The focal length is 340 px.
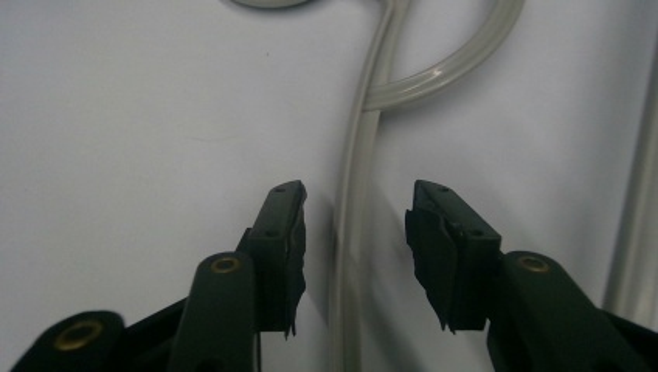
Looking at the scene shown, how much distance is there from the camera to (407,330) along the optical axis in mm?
107

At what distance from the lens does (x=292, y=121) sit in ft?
0.420

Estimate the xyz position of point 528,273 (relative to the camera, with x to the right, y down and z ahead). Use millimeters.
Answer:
(37, 16, 62)

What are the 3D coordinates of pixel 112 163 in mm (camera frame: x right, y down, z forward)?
(-79, -8, 123)

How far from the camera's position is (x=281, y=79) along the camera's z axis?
0.133 metres

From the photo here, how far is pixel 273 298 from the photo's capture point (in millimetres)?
70

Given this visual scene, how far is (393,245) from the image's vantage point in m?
0.115

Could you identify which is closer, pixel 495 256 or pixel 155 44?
pixel 495 256

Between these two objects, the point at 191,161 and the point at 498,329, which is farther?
the point at 191,161

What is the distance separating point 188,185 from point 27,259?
58 millimetres

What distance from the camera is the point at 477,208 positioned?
11.9cm

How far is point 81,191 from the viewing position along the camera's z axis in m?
0.120

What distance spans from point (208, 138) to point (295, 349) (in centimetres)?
8.0

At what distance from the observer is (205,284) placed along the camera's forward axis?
0.200ft

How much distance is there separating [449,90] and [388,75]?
0.081 ft

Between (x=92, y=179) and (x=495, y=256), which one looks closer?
(x=495, y=256)

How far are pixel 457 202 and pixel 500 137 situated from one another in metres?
0.061
